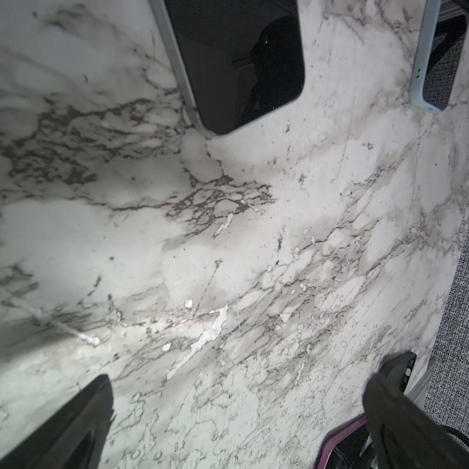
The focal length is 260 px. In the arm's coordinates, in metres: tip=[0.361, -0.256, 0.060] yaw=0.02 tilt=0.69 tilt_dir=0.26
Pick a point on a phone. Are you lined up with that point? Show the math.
Phone: at (232, 43)
Going straight down, the gripper lands at: (167, 320)
Error right in the picture ≈ 0.034 m
Error up in the picture ≈ 0.118 m
Picture right, in the arm's axes = (cos(yaw), sin(yaw)) = (cos(0.02), sin(0.02)) = (1.000, 0.020)
Picture up, in the arm's axes = (-sin(yaw), cos(yaw)) = (-0.020, 1.000)
Move = error right × picture right + error up × picture up = 0.034 × (1.000, 0.020) + 0.118 × (-0.020, 1.000) = (0.032, 0.119) m
Goal = tip + move = (0.361, -0.256) + (0.032, 0.119) = (0.393, -0.137) m
Length of the move = √(0.032² + 0.119²) = 0.123 m
Lined up (within 0.02 m)? 0.123 ≥ 0.02, so no
